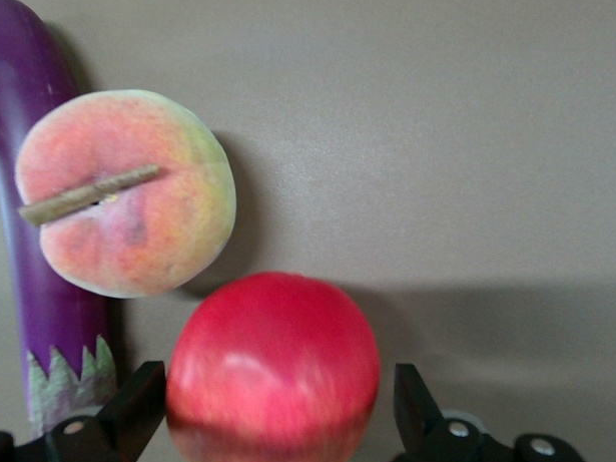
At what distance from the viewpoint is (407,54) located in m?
0.18

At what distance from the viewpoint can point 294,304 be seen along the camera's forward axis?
132 mm

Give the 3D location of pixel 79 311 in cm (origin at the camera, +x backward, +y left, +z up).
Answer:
(-17.2, 10.2, -3.6)

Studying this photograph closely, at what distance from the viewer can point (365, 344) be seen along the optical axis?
136mm

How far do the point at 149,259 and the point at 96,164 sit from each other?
1.44 inches

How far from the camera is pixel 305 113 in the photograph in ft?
0.61

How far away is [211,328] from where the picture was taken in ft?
0.42

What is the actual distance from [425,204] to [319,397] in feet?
0.32

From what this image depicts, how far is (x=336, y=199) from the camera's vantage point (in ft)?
0.60

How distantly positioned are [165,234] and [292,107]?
9.1 centimetres

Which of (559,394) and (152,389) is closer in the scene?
(152,389)

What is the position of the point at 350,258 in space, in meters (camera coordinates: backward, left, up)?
(-0.180, -0.019, -0.012)

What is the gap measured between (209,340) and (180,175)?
0.06 metres

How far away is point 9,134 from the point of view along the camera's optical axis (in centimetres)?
17.0

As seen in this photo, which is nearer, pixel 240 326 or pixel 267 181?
pixel 240 326

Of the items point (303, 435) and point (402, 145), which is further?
point (402, 145)

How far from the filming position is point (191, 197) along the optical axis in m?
0.14
